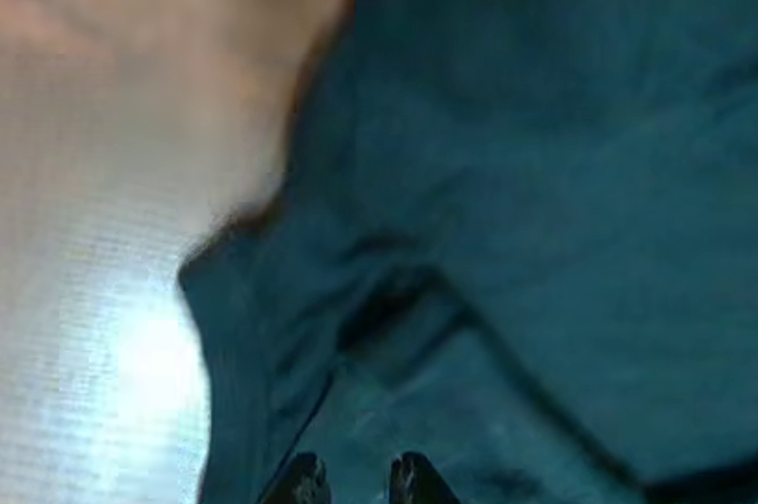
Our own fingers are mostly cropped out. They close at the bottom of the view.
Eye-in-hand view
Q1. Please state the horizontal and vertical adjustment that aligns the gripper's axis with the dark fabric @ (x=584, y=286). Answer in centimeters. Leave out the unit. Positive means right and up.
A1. [8.7, -3.6]

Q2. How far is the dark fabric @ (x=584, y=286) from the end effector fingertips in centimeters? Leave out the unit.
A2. 16.5

